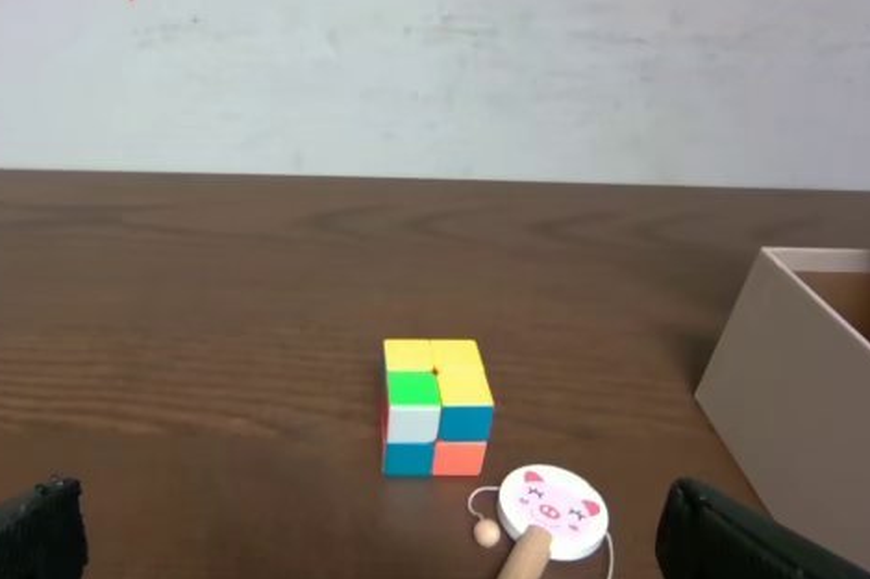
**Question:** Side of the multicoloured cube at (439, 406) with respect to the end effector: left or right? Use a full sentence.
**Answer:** To reach the multicoloured cube at (439, 406), the hand has to go right.

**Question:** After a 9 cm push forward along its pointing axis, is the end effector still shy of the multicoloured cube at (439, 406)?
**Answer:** Yes

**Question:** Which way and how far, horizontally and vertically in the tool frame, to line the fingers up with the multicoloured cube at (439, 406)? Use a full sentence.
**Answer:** It's 3.5 cm to the right and 9.5 cm down in the gripper's frame.

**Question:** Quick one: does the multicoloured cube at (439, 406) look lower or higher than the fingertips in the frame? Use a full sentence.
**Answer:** The multicoloured cube at (439, 406) is higher in the frame.

